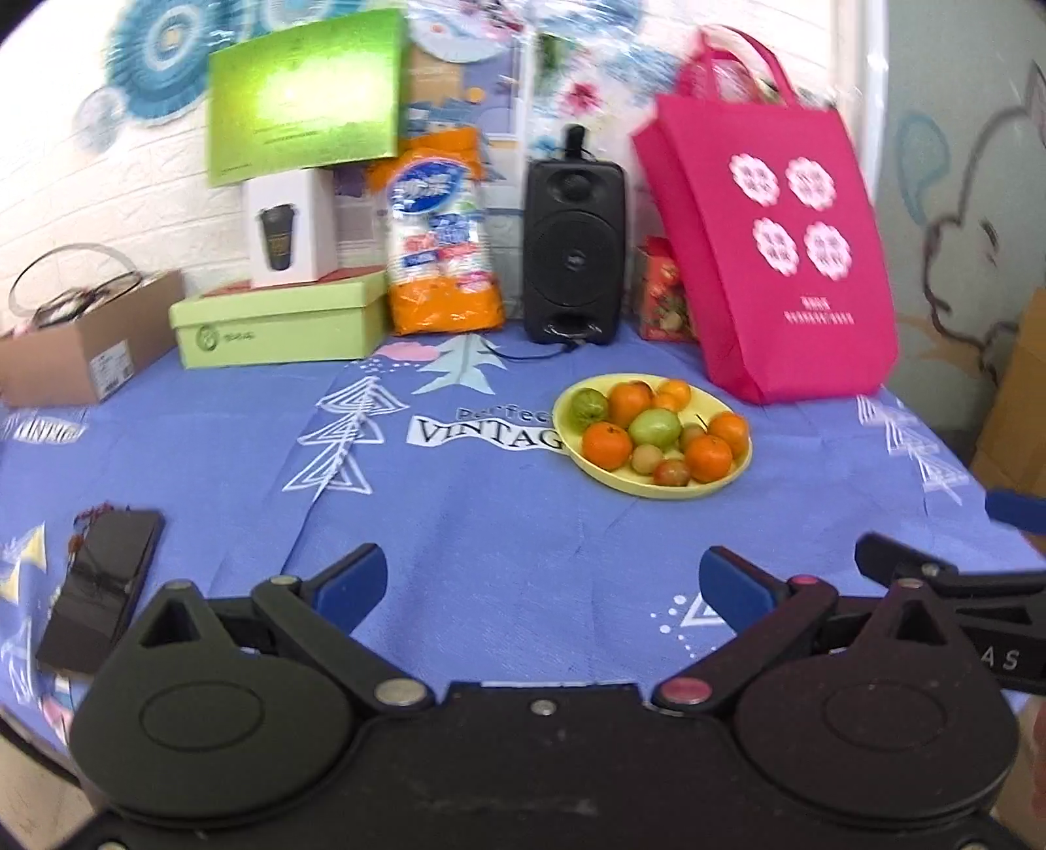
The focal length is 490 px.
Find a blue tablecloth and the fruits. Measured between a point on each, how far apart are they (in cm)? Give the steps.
Blue tablecloth: pixel (497, 556), depth ≈ 31.3 cm
Fruits: pixel (657, 429), depth ≈ 40.6 cm
Difference across the image ≈ 15.3 cm
Depth difference = 40.6 - 31.3 = 9.3 cm
Straight-line distance = sqrt(difference across the image^2 + depth difference^2) = sqrt(15.3^2 + 9.3^2) = 17.9 cm
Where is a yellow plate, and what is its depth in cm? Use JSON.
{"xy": [644, 486], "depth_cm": 36.4}
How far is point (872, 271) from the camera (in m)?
0.521
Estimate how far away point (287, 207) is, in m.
0.495
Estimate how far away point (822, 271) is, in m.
0.525
